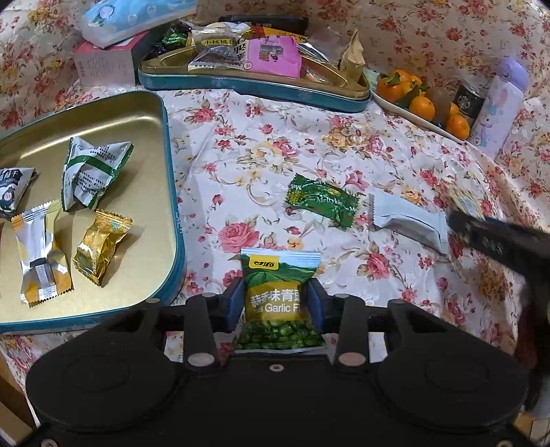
Q1. Where along the depth axis is the spot at pixel (463, 105), counting from the camera? Report lengths in millimetres. No need to be exact.
A1. Roughly 320 mm.

Q2. How far away from the viewer does the spot at pixel (102, 137) sit? Report lengths in millimetres. No need to be exact.
A2. Roughly 203 mm.

Q3. Estimate the camera's range to the spot at pixel (165, 86). Report lengths in millimetres. No need to be exact.
A3. Roughly 248 mm.

Q4. Please tell me whether the spot at pixel (320, 191) or the spot at pixel (186, 66) is farther from the camera.
A4. The spot at pixel (186, 66).

